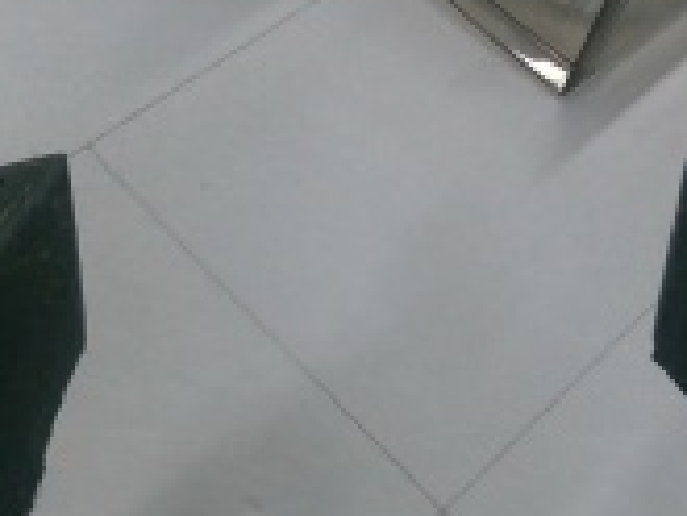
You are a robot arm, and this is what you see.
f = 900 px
Question: Along the viewing direction, how far away is pixel column 335, row 314?
Options: 317 mm | 154 mm
Answer: 154 mm

Question: Along the viewing direction, how far away is pixel column 35, row 272?
Options: 94 mm | 15 mm | 51 mm | 27 mm
Answer: 94 mm

Question: Along the viewing direction, how far away is pixel column 401, row 488?
Options: 440 mm | 300 mm | 204 mm | 139 mm
Answer: 139 mm

Question: Along the viewing direction, how far away is pixel column 547, row 235?
Options: 165 mm | 84 mm
Answer: 165 mm

Question: Along the viewing direction, how far away is pixel column 168, row 434?
Options: 140 mm | 289 mm | 1228 mm | 596 mm
Answer: 140 mm

Question: Along the viewing direction, how far away is pixel column 601, row 476?
Options: 142 mm | 77 mm
Answer: 142 mm

Question: Estimate the camera's range to pixel column 376, row 422.
Options: 144 mm | 212 mm
Answer: 144 mm

